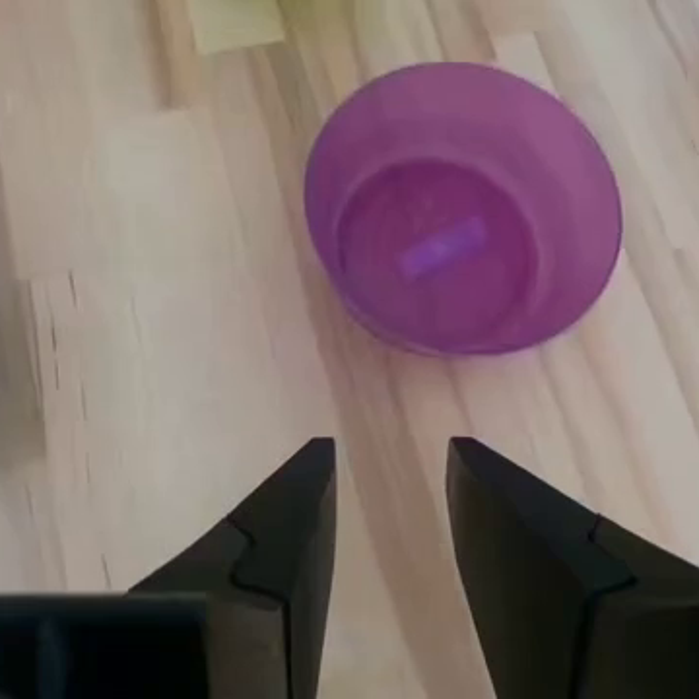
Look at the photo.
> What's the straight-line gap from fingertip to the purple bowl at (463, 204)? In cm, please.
The gap is 19.6 cm.
